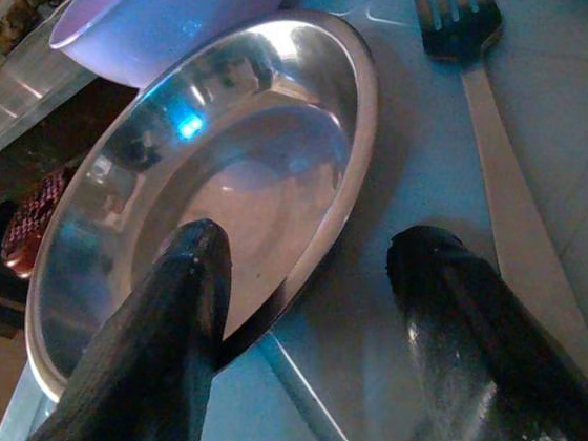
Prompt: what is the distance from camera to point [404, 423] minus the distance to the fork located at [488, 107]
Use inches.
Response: About -1.0 inches.

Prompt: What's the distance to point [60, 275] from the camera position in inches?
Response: About 6.5 inches.

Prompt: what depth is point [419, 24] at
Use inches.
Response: About 5.2 inches.

